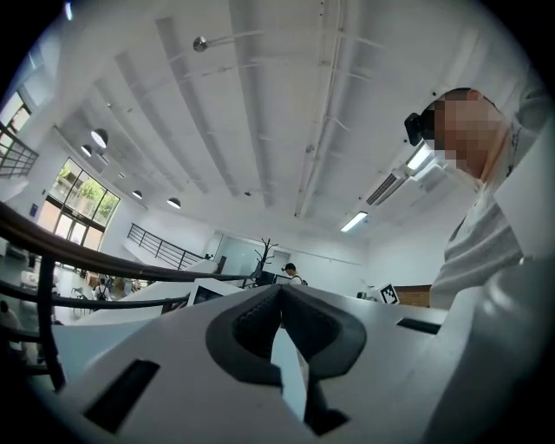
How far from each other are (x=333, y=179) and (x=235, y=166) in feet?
9.186

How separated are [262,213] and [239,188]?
1.309 meters

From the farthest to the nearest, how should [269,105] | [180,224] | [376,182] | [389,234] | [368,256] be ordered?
[180,224]
[368,256]
[389,234]
[376,182]
[269,105]

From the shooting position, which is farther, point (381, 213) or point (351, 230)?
point (351, 230)

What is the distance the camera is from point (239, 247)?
5.670 metres

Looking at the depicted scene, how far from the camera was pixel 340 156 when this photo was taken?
89.33 inches

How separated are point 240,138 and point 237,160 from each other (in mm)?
820

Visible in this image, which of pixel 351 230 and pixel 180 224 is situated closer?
pixel 351 230

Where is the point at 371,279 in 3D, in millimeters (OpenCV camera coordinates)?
(3116, 1972, 3639)

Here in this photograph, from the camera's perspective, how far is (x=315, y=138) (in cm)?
203.5

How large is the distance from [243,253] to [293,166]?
4187 mm

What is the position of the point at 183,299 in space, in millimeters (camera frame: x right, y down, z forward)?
(-752, 621, 806)

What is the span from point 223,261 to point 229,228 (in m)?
1.317

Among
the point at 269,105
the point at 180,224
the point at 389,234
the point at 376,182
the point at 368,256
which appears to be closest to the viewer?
the point at 269,105

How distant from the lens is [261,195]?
4.598m

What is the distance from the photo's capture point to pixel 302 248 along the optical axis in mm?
4536

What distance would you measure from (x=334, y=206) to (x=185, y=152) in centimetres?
507.2

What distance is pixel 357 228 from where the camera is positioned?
13.743 ft

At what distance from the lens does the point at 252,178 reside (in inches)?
156.77

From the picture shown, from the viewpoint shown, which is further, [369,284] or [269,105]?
[369,284]

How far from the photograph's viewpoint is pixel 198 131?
8.140 ft

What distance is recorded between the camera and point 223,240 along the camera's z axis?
5815 mm

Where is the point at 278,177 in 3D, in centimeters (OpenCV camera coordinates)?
(0.2, -124.1, 359.0)
